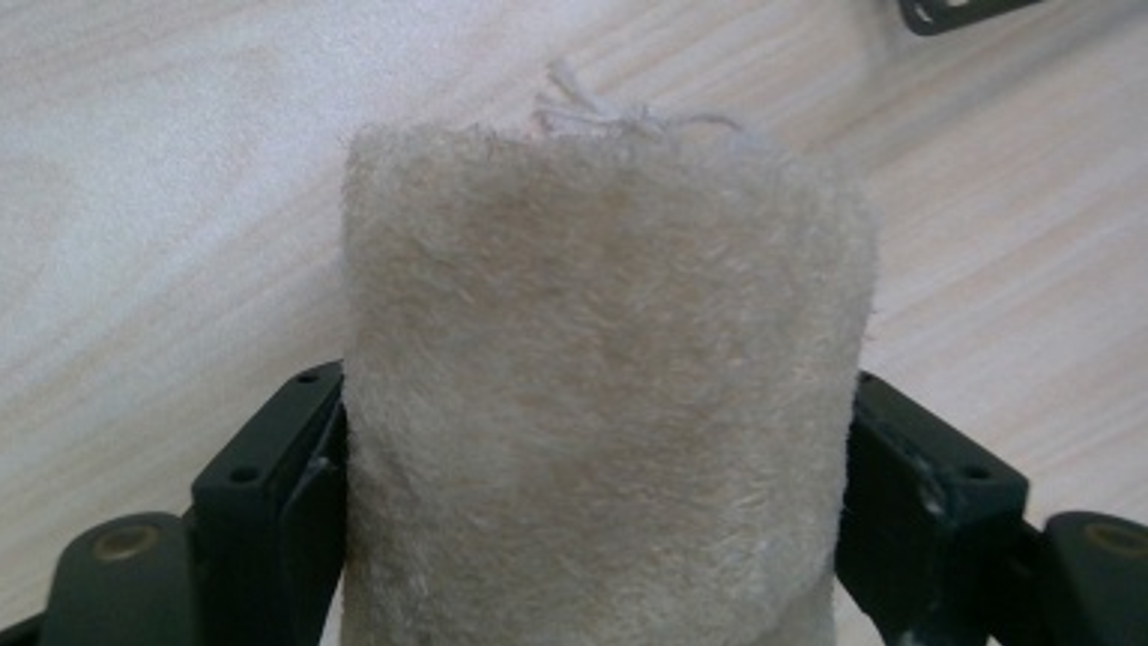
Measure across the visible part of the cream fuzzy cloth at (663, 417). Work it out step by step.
Real size ~ 5.6 cm
Endpoints: (351, 413), (847, 420)
Apparent size = sqrt((847 - 351)**2 + (420 - 413)**2) = 496 px
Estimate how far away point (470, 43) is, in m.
0.12
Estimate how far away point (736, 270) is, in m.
0.07
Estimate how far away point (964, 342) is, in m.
0.16
